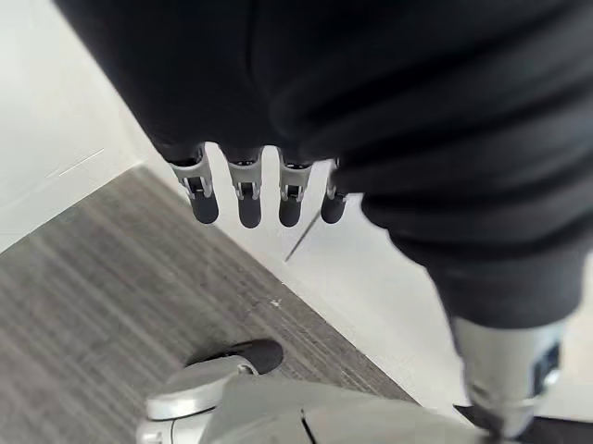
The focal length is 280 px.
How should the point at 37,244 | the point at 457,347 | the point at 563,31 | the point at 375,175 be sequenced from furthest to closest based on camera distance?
1. the point at 37,244
2. the point at 457,347
3. the point at 375,175
4. the point at 563,31

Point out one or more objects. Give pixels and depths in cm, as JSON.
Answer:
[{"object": "floor", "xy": [84, 314], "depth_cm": 57.0}]

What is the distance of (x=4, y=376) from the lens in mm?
505

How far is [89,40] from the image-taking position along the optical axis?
2.51 inches

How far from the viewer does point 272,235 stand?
0.606 meters

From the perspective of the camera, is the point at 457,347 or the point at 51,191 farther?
the point at 51,191

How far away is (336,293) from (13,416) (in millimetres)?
628

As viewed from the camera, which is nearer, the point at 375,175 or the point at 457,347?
the point at 375,175

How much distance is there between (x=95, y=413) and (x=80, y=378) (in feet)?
0.233

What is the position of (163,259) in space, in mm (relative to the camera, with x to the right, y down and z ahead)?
(-321, 70, 644)

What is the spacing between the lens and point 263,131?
0.259 ft

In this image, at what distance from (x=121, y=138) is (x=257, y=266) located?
404 millimetres

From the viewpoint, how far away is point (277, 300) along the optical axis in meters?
0.667

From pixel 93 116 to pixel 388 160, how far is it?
632mm

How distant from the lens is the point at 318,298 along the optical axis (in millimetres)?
673

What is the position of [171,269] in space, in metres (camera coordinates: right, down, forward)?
(-0.300, 0.092, 0.640)

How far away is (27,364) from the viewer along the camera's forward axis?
52.1cm

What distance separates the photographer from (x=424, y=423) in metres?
0.105
